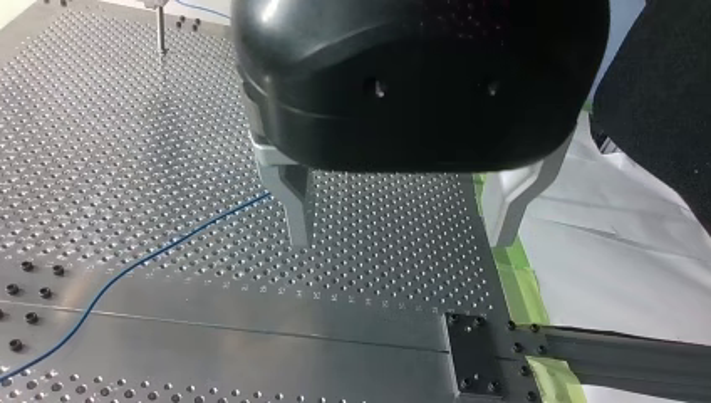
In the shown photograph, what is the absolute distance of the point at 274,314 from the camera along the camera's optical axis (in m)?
0.548

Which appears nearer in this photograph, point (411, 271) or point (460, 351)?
point (460, 351)

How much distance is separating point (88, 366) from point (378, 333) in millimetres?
282

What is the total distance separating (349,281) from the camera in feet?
1.987

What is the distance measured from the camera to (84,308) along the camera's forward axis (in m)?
0.505

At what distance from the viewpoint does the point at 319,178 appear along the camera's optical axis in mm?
740

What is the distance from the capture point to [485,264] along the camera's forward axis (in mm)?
678

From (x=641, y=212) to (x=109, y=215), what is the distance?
0.822 metres

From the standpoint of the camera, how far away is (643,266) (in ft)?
2.507

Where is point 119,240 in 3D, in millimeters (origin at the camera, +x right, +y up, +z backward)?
(-273, -27, -578)

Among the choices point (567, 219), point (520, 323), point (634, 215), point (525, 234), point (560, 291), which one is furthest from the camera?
point (634, 215)

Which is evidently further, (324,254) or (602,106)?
(602,106)

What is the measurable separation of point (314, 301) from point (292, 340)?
5.7 centimetres

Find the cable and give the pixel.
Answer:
(145, 261)

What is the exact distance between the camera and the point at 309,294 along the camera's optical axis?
577 mm

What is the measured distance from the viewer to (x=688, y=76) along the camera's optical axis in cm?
89.1

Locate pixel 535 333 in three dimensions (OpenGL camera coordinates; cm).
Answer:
(20.7, -13.7, -60.5)

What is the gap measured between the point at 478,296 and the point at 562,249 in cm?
19.7
